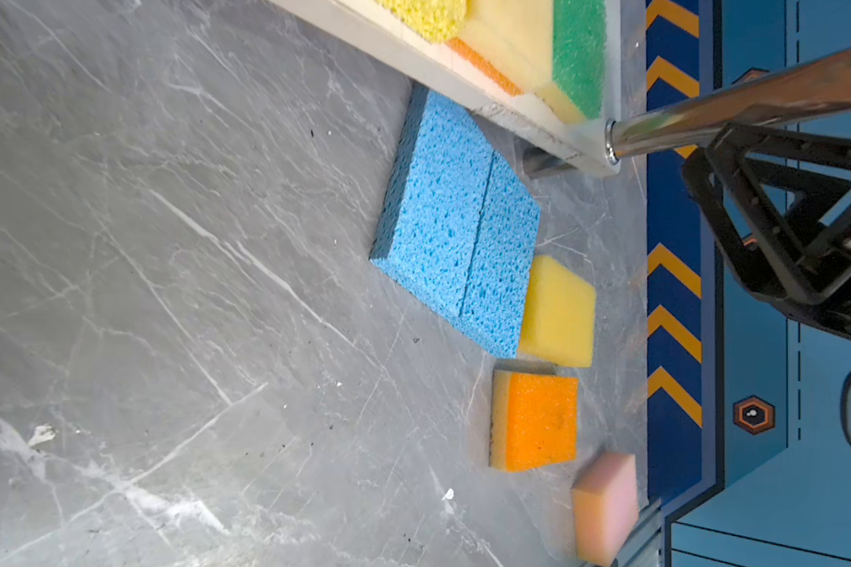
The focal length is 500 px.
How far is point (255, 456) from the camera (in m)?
0.228
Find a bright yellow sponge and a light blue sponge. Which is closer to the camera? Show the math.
Bright yellow sponge: pixel (559, 322), depth: about 40.8 cm
Light blue sponge: pixel (494, 303), depth: about 35.2 cm
Depths: 35.2 < 40.8
Closer: light blue sponge
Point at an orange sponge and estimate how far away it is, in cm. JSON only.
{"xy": [534, 402], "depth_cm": 38.5}
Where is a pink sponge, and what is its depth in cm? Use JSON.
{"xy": [603, 494], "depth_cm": 48.1}
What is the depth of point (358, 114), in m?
0.273
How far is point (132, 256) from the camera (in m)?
0.188
